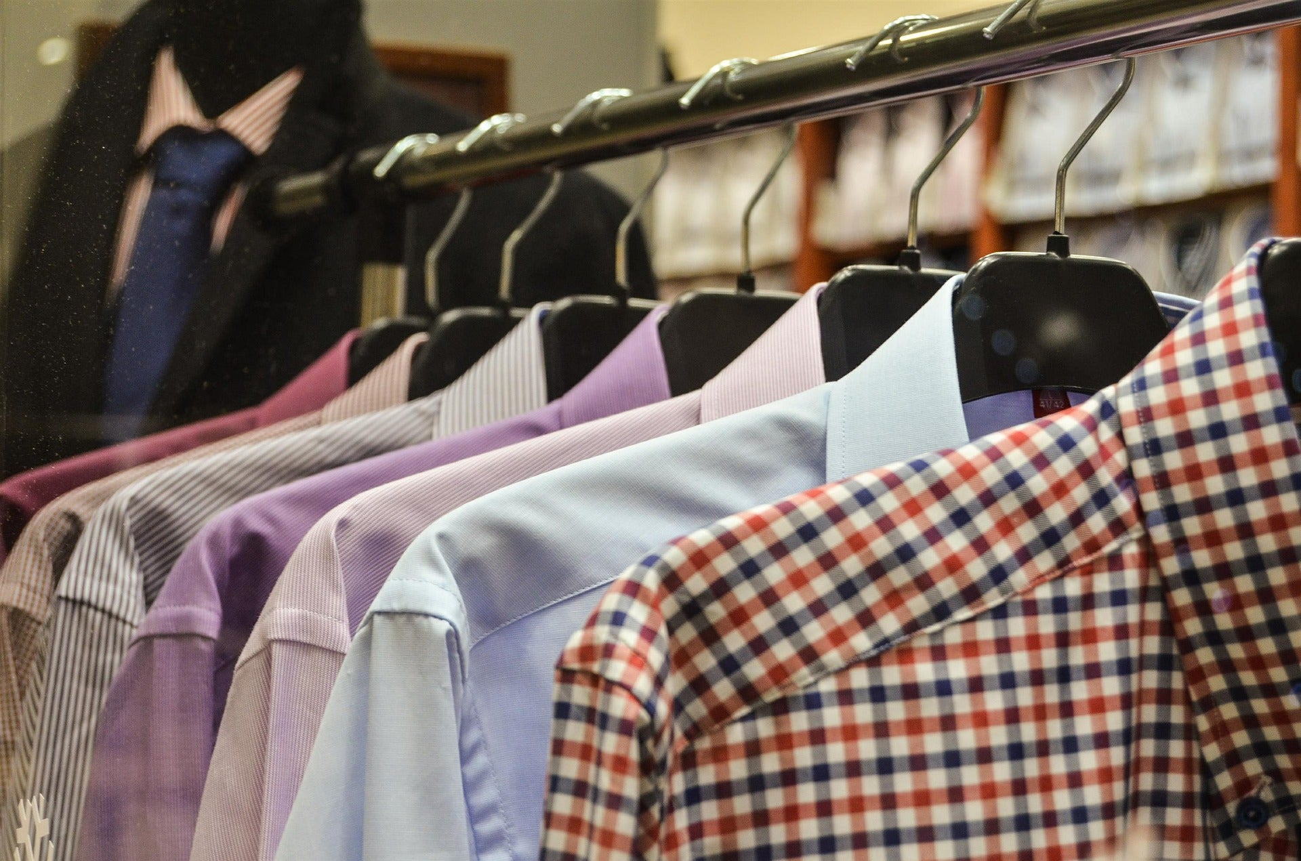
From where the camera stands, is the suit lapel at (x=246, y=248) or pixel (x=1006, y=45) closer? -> Pixel (x=1006, y=45).
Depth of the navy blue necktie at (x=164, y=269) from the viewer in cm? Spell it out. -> One hundred fifty-six centimetres.
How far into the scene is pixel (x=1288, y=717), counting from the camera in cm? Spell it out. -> One hundred twelve centimetres.
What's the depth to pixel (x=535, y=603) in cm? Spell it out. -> One hundred eighteen centimetres.
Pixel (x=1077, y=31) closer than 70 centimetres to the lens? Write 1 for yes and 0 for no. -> 0
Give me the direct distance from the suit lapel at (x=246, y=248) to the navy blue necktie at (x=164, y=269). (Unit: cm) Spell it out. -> Sixteen centimetres.
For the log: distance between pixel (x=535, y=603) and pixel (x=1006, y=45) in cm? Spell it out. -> Forty-six centimetres.
